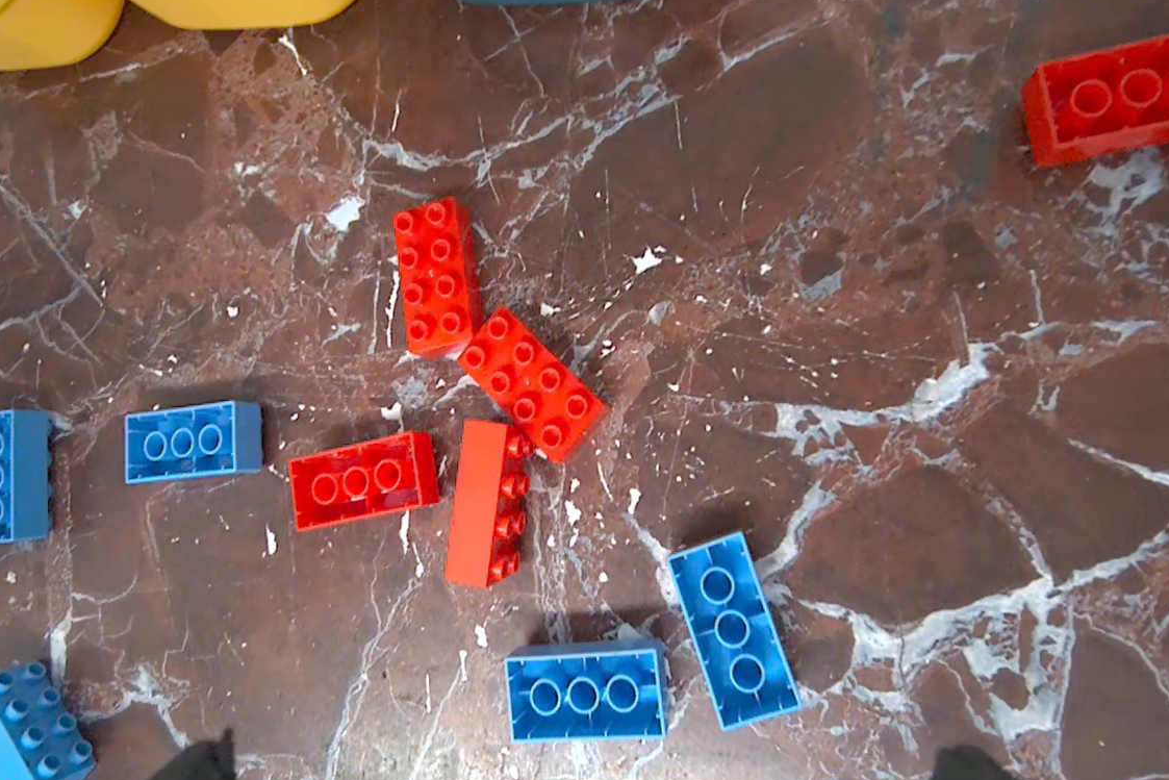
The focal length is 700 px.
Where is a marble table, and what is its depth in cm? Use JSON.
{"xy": [1005, 449], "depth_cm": 27.5}
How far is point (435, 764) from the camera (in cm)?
31.9
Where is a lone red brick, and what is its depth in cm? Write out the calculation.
Pixel: (1140, 92)
Endpoints: (1127, 45), (1150, 145)
Apparent size = √((1150 - 1127)² + (145 - 45)²) = 103 px
Actual size ≈ 3.6 cm
Distance from the camera = focal length · actual size / apparent size = 700 · 3.6 / 103 = 24.5 cm
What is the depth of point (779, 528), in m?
0.292
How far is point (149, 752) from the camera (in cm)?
35.6
